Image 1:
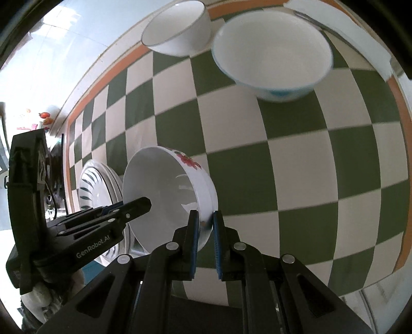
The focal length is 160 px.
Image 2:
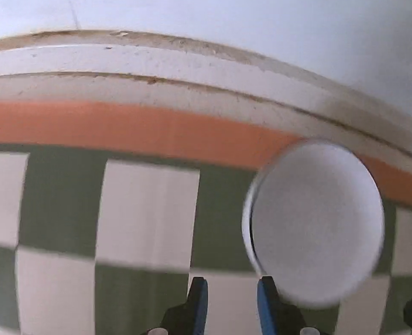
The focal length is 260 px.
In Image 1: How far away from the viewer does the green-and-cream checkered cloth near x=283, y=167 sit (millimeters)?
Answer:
approximately 160 mm
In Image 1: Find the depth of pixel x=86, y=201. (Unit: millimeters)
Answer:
approximately 284 mm
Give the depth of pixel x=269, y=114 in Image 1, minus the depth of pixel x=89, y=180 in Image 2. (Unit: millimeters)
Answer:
-33 mm
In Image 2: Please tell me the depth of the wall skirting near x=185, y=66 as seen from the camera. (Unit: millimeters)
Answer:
approximately 209 mm
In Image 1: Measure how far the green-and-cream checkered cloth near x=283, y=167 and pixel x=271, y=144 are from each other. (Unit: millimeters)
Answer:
approximately 28 mm
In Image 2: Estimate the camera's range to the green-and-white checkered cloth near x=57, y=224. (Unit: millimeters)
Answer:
approximately 185 mm
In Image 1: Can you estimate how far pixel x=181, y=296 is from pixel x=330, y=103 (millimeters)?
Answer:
approximately 373 mm
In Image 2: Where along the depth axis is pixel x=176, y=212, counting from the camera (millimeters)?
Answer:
approximately 203 mm
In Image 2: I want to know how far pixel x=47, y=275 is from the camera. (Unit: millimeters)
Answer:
approximately 174 mm
